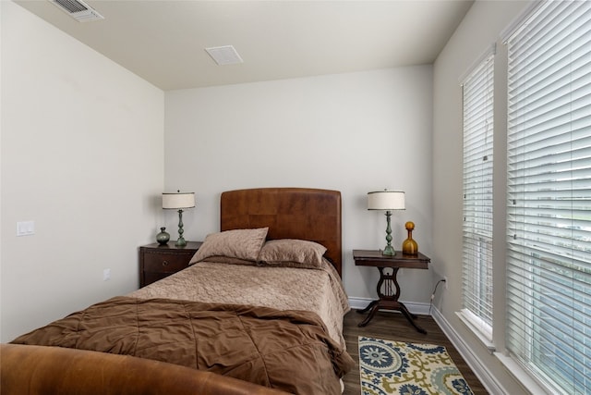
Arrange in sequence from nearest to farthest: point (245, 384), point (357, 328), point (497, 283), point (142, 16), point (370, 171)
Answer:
point (245, 384) < point (497, 283) < point (142, 16) < point (357, 328) < point (370, 171)

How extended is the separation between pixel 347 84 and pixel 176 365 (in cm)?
301

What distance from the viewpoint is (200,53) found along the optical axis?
2578 mm

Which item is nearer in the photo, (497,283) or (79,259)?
(497,283)

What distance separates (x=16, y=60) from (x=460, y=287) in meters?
3.98

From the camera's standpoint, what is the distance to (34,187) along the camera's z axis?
6.79 feet

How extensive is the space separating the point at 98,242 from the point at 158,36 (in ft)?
6.91

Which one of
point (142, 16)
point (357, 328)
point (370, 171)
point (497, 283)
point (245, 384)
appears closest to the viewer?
point (245, 384)

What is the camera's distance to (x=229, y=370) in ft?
3.23

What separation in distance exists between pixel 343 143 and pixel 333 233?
1.05m

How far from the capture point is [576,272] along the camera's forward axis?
105 cm

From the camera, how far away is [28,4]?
1.95m

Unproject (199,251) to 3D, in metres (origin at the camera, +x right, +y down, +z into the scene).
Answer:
(-1.02, 0.57, 2.68)

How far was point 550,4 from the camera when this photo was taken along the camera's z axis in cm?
120

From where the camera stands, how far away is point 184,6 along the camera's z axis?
6.42ft

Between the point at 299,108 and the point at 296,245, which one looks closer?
the point at 296,245

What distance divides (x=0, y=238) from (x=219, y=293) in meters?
1.67

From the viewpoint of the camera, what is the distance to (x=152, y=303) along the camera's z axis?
5.16 feet

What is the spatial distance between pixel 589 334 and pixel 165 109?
167 inches

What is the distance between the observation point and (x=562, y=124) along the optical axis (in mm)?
1111

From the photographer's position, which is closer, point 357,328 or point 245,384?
point 245,384

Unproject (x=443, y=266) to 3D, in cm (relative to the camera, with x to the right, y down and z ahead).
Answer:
(146, 68, 249)

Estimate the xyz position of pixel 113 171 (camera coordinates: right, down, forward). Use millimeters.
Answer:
(-1989, -282, 2754)
